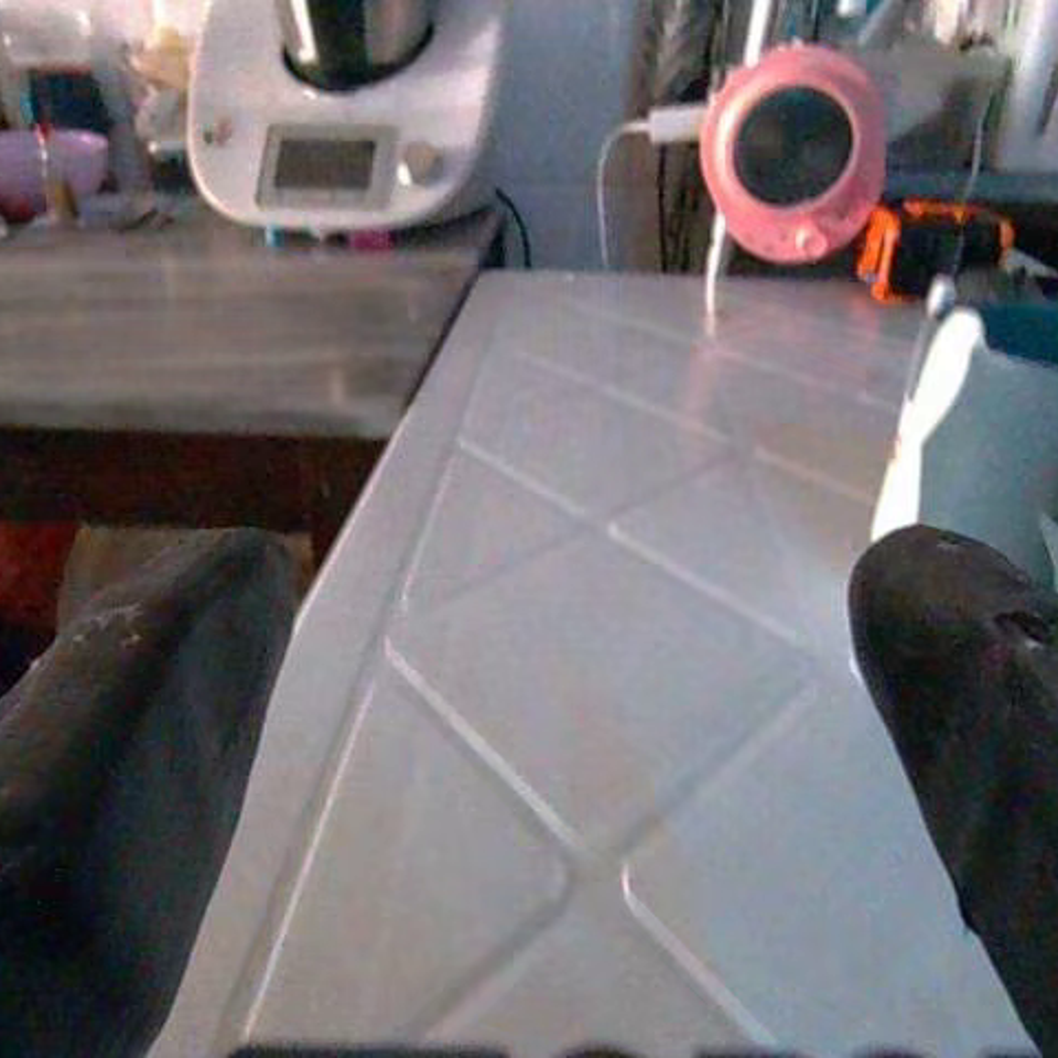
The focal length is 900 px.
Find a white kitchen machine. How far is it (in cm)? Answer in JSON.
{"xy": [340, 111], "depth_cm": 77.5}
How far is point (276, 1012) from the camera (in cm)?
16.1
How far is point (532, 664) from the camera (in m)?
0.25
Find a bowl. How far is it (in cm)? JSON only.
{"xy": [7, 164], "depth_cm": 86.3}
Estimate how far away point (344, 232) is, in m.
0.76
